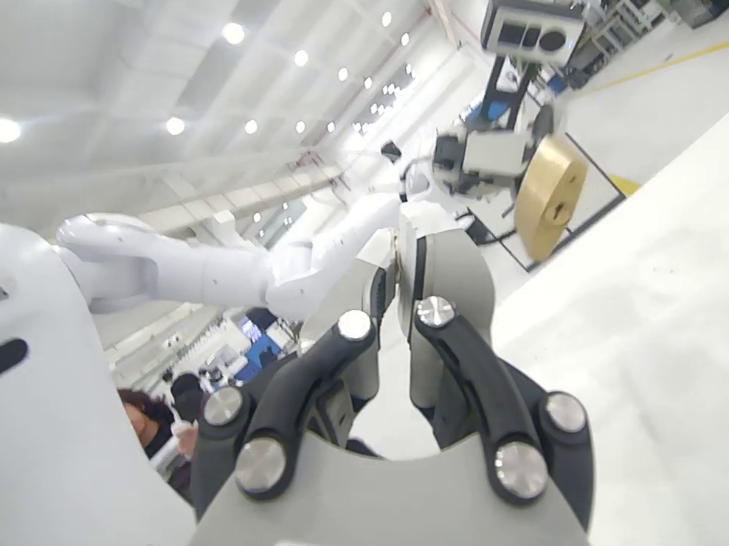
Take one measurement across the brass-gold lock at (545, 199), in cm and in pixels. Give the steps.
Actual size ~ 5.3 cm
Endpoints: (526, 254), (567, 143)
Size in the image = sqrt((567 - 526)**2 + (254 - 143)**2) = 118 px
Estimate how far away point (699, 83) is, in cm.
255.5
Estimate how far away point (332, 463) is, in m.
0.06
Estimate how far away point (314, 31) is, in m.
4.76
